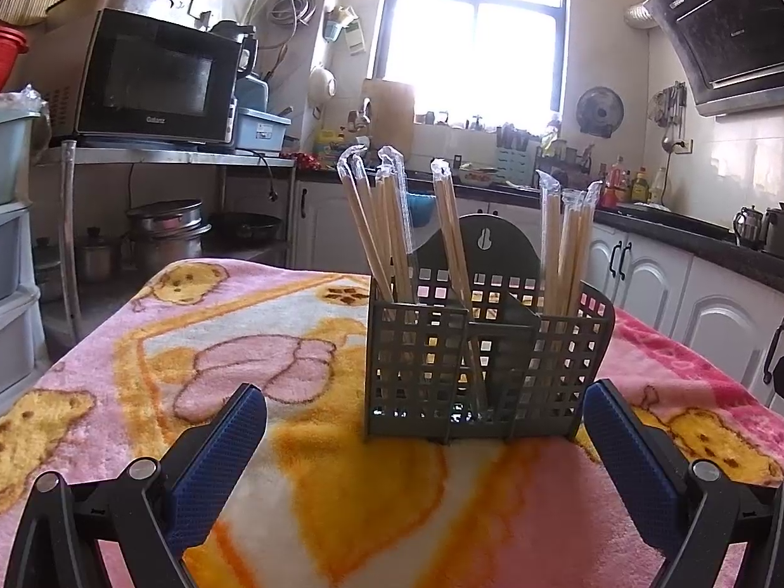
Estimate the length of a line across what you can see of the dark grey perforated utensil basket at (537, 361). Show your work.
Real span ≈ 17.4 cm
Opposite edges: (485, 437), (496, 217)
Span in pixels = sqrt((496 - 485)^2 + (437 - 217)^2) = 220 px
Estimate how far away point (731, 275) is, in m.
0.628
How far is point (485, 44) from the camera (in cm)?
200.8
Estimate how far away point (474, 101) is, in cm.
208.4
